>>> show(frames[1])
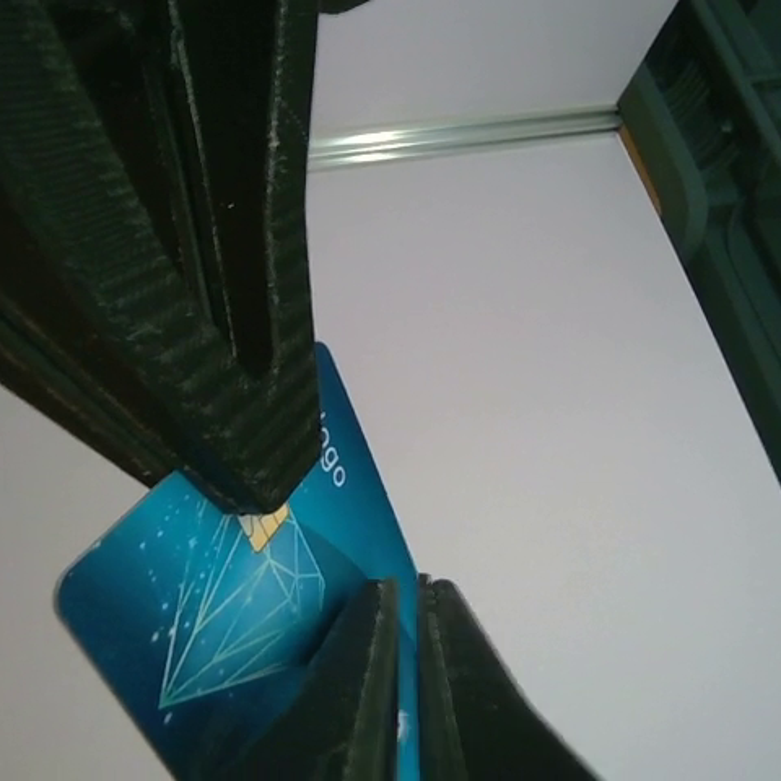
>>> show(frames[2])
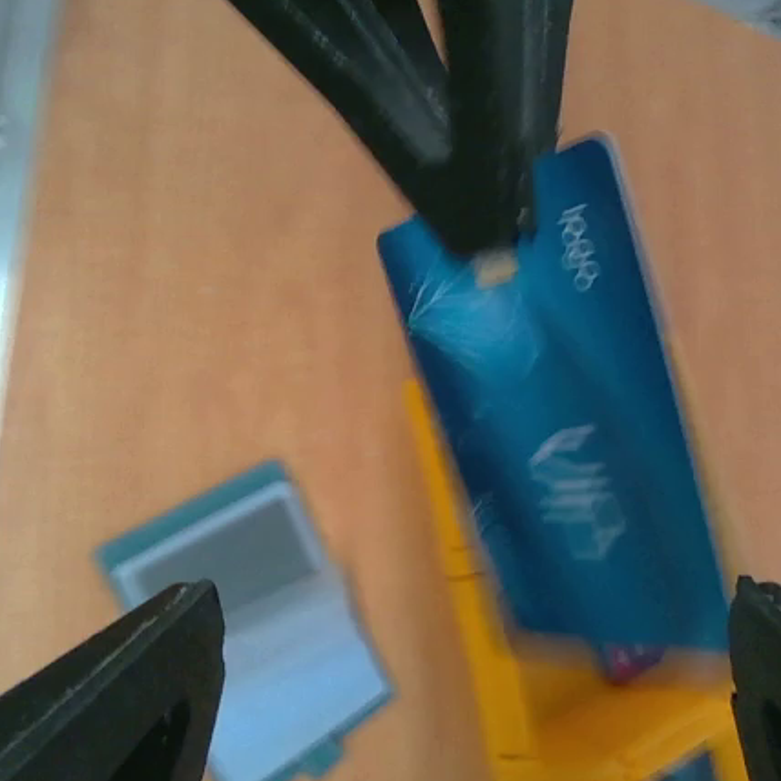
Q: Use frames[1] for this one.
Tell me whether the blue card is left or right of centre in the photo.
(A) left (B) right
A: (A)
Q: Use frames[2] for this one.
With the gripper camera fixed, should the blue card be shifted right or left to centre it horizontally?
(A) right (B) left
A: (B)
